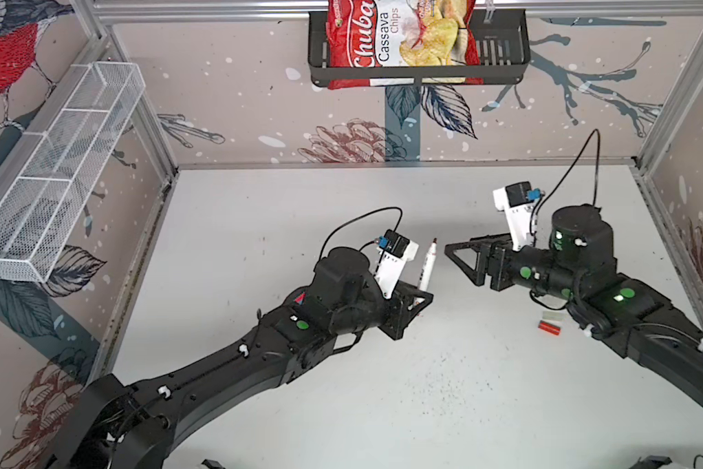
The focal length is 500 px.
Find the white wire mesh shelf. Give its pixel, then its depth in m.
(71, 145), 0.837 m
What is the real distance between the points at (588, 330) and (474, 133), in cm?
72.6
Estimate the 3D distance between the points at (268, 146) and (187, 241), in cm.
30.4
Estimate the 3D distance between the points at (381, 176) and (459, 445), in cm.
65.6
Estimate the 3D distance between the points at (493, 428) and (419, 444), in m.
0.127
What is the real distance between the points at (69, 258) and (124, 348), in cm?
19.6
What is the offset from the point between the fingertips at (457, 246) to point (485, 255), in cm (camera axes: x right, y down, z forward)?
2.3, 0.6, -9.3
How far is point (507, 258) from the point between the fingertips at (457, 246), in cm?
10.7
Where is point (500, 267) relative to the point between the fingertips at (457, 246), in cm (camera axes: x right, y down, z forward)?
4.1, 2.0, -10.3
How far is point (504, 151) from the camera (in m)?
1.251
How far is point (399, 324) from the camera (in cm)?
70.3
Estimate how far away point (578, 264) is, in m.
0.606
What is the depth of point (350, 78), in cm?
92.2
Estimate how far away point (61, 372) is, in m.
0.871
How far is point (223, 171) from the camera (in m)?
1.246
